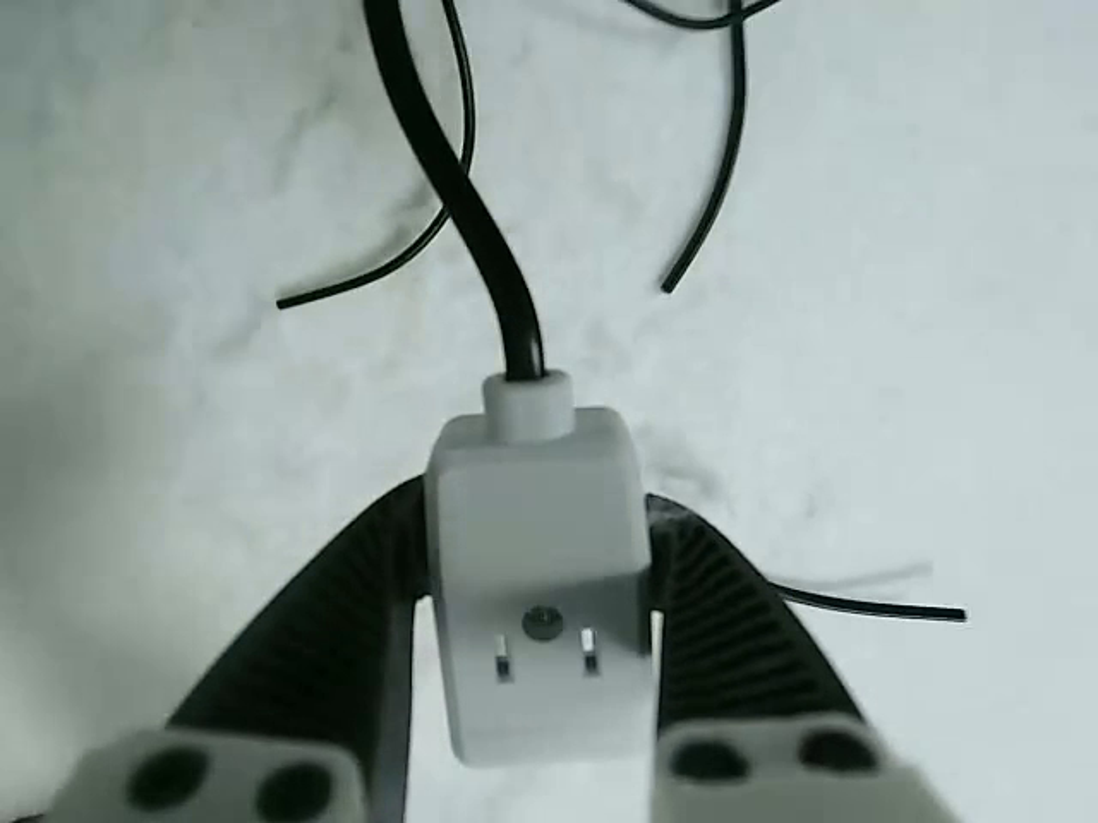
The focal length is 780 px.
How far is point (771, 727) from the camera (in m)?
0.08
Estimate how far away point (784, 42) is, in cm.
25.0
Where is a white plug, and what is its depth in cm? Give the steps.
Position in the image: (536, 498)
Edge pixels: (529, 382), (552, 761)
Size in the image = sqrt((552 - 529)^2 + (761 - 382)^2) = 380 px
Actual size: about 5.7 cm
Distance = focal length * actual size / size in the image = 780 * 5.7 / 380 = 11.7 cm
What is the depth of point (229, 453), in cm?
24.9
